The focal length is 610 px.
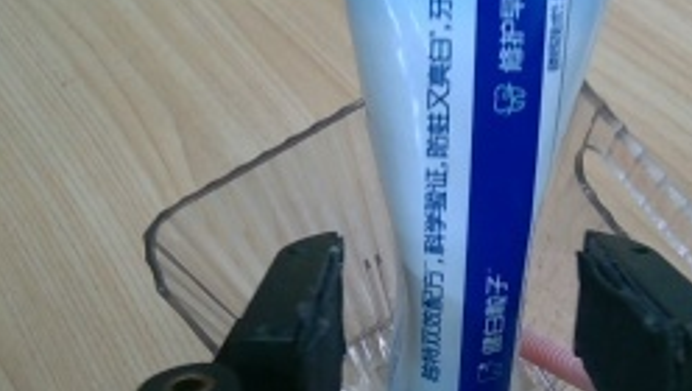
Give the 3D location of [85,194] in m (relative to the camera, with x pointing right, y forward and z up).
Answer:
(-0.108, 0.266, 0.000)

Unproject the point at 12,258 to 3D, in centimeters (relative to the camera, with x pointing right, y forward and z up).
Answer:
(-13.2, 25.4, -2.6)

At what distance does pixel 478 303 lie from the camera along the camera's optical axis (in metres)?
0.08

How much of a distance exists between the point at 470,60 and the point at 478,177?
0.01 metres

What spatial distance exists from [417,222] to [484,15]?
0.03m

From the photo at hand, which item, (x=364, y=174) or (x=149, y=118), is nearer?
(x=364, y=174)

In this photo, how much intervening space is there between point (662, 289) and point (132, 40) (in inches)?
11.25

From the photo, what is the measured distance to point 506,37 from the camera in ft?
0.25

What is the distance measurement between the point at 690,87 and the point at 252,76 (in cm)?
19.2

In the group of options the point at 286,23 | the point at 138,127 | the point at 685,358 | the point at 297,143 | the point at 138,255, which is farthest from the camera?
the point at 286,23

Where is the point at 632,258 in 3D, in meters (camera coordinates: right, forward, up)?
(0.044, 0.088, -0.009)

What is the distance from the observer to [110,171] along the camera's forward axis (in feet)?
0.89

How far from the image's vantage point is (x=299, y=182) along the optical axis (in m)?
0.14

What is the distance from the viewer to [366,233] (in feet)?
0.53

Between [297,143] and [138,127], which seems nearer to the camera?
[297,143]

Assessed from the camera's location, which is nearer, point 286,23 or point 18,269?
point 18,269

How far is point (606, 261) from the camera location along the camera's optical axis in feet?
0.29

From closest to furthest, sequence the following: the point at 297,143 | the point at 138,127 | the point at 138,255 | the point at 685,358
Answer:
the point at 685,358 → the point at 297,143 → the point at 138,255 → the point at 138,127

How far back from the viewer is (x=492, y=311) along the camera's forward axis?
0.278 feet

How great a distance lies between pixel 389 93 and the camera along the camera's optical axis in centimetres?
8.4

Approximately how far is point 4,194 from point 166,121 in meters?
0.07

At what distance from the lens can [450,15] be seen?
78mm

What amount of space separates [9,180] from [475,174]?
253 millimetres
